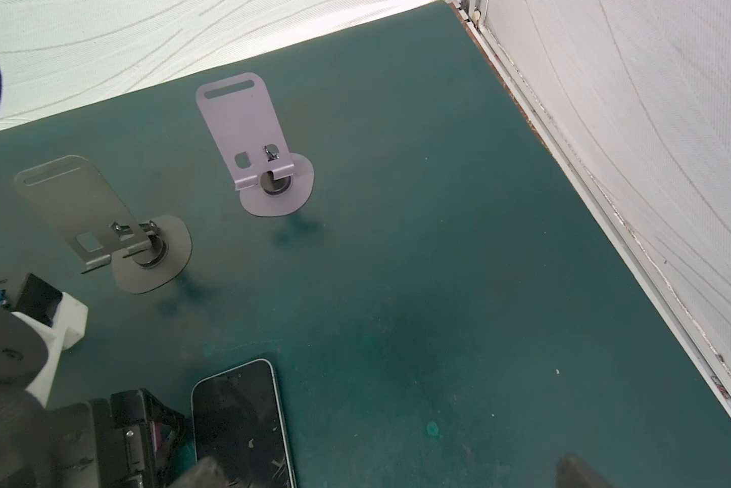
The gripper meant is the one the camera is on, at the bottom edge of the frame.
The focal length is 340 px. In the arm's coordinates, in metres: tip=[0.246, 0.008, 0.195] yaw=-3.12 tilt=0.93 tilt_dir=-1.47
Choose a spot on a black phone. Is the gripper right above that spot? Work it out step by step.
Black phone: at (236, 402)
Spot straight below the gripper: (408, 467)
Error right in the image ≈ -0.142 m
Error up in the image ≈ 0.045 m
Image right, in the arm's axes = (cos(yaw), sin(yaw)) = (cos(-3.12), sin(-3.12)) = (-1.000, -0.022)
Image up, in the arm's axes = (-sin(yaw), cos(yaw)) = (0.022, -1.000)
Move = error right × image right + error up × image up = -0.142 × (-1.000, -0.022) + 0.045 × (0.022, -1.000) = (0.143, -0.042) m
Target = tip + move = (0.246, 0.008) + (0.143, -0.042) = (0.389, -0.034) m
Length of the move = √(0.143² + (-0.042)²) = 0.149 m
Lined up (within 0.02 m)? 0.149 ≥ 0.02, so no
